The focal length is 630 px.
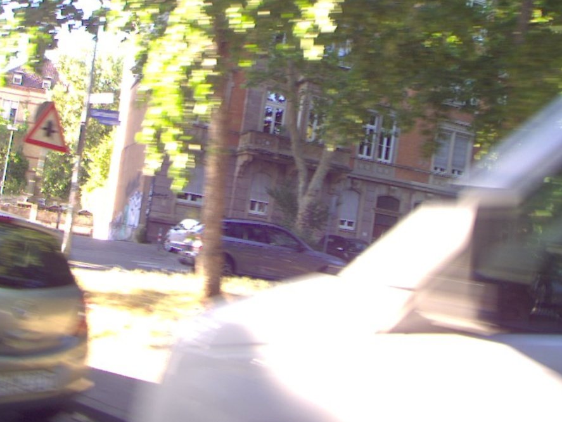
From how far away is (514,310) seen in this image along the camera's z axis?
1.72m

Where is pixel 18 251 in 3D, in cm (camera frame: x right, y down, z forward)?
(-167, 25, 380)

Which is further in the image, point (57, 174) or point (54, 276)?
point (57, 174)

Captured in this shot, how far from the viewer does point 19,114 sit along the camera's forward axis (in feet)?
249

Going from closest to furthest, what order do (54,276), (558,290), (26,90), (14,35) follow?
(558,290) < (54,276) < (14,35) < (26,90)

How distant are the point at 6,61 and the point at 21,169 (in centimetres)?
7193

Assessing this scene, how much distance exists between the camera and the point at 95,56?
13.0m

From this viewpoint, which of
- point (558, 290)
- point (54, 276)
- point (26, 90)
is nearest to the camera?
point (558, 290)

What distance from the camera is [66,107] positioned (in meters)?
65.3

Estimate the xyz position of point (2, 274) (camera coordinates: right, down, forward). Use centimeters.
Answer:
(-172, 37, 369)

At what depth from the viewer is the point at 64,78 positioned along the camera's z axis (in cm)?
6619

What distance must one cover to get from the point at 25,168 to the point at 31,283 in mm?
76047

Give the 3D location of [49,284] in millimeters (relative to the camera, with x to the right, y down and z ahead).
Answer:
(-1532, 466, 3962)

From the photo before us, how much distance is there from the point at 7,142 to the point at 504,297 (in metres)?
73.9

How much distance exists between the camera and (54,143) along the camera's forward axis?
930cm

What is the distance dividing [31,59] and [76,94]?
2459 inches

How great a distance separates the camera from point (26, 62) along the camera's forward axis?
6.93 meters

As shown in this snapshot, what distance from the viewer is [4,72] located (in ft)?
23.6

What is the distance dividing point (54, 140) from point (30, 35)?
252cm

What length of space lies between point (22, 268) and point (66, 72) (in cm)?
6968

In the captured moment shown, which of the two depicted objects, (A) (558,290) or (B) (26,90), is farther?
(B) (26,90)

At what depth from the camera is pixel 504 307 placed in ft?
5.61

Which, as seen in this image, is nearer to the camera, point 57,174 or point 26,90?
point 57,174
